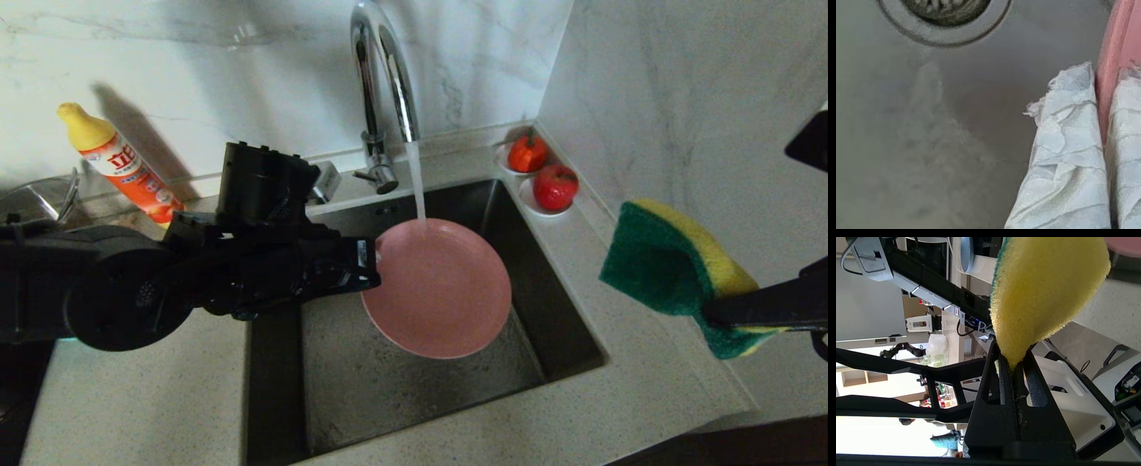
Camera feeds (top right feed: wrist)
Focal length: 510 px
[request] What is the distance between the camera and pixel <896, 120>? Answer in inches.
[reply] 17.1
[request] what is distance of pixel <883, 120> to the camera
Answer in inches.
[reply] 17.1
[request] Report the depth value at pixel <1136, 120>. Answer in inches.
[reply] 4.0
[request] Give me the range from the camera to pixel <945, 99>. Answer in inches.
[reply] 17.5
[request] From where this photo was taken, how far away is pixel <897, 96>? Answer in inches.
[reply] 17.1
